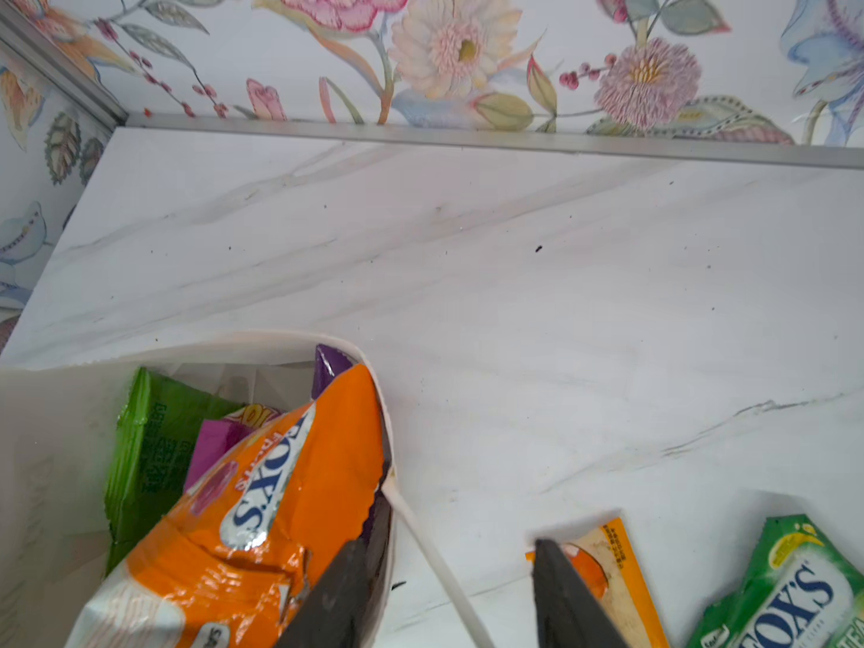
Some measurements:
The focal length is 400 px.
Moving at the same steady speed straight from the camera, which could the gripper reach first, the small orange packet @ (599,554) or the red-orange foil pack @ (178,626)?

The red-orange foil pack

With col = 1 - int(2 * x / width), which index would the red-orange foil pack @ (178,626) get, column 1 or column 0?

Column 1

If you push the small orange packet @ (599,554) sideways from its right side, as seen from the camera, does it move away from the gripper or toward the gripper?

Toward the gripper

Sliding the red-orange foil pack @ (178,626) away from the small orange packet @ (599,554)? Push it left or right, as the camera sees it?

Left

